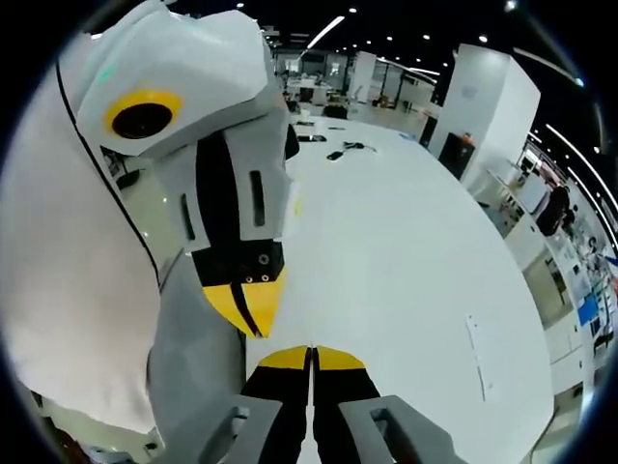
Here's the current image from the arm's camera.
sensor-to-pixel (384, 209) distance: 684 millimetres
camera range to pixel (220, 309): 113 millimetres
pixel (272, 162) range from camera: 83 millimetres
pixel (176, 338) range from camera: 250 millimetres
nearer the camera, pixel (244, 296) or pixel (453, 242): pixel (244, 296)
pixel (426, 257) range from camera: 560 millimetres
